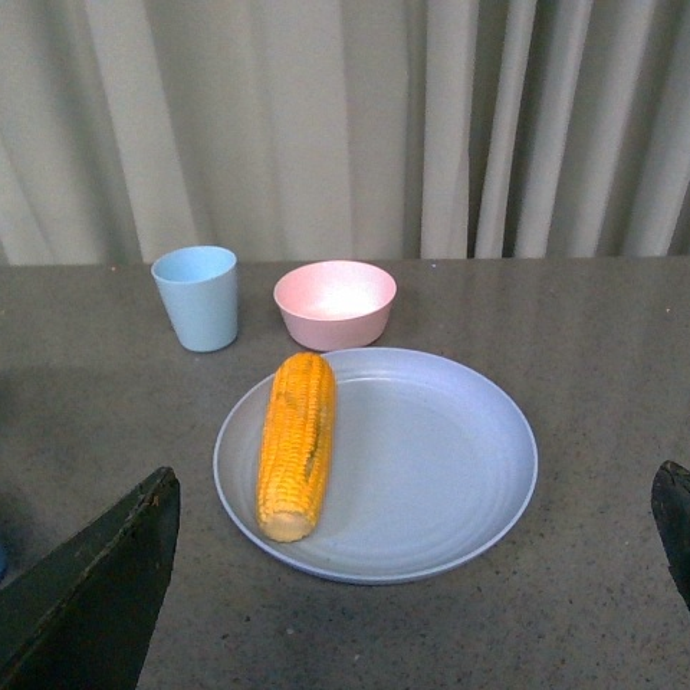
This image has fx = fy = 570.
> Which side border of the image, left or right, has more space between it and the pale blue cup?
Right
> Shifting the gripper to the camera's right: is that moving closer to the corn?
No
